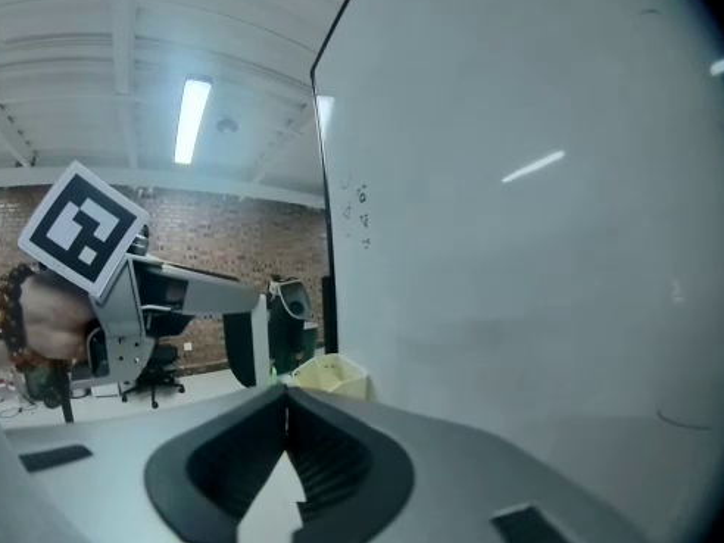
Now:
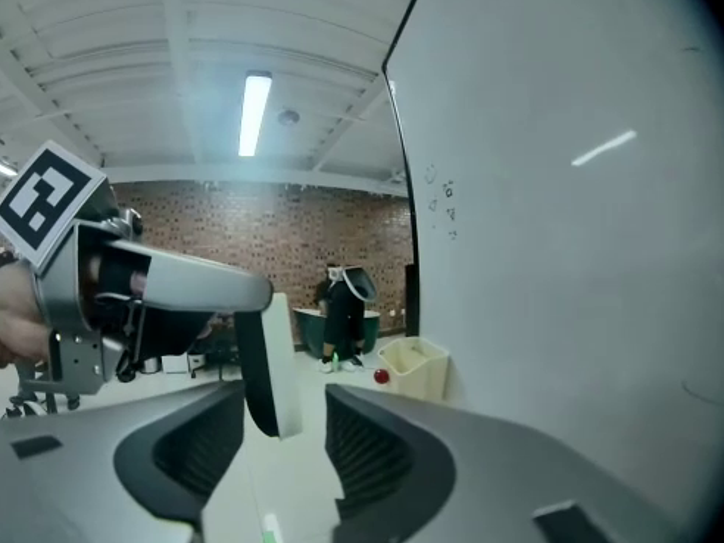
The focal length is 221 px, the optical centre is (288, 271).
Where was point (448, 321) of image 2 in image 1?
[364, 337]
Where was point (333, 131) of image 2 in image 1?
[273, 144]
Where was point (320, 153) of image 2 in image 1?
[259, 165]
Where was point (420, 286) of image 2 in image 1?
[336, 299]
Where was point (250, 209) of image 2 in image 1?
[185, 219]
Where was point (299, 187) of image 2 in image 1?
[237, 198]
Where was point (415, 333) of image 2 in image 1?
[334, 349]
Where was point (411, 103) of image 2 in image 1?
[331, 107]
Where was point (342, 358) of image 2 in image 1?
[280, 372]
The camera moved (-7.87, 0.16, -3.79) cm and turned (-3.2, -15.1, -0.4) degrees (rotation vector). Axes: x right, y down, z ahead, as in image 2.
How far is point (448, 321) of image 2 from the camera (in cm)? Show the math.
Same point in image 1: (364, 337)
Lens distortion: too large to triangulate
Depth by eye ≈ 35.7 cm
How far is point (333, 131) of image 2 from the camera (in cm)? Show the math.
Same point in image 1: (273, 144)
Lens distortion: too large to triangulate
Depth by eye ≈ 257.5 cm
